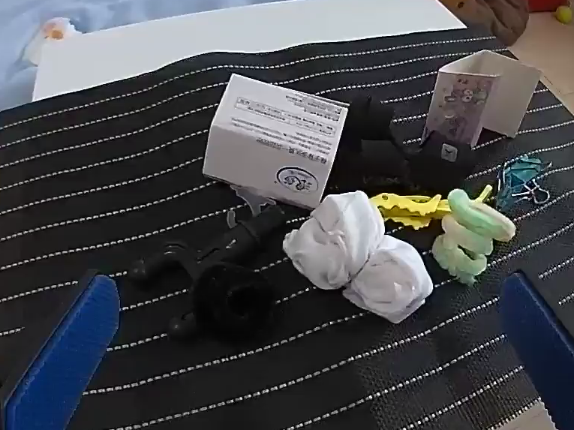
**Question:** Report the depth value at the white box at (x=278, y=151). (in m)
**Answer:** 0.231

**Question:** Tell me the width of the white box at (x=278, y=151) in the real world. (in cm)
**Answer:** 6.4

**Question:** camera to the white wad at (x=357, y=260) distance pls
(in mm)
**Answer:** 199

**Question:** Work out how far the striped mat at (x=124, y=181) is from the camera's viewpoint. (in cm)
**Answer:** 26.0

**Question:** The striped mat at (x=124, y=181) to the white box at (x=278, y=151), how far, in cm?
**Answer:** 10.1

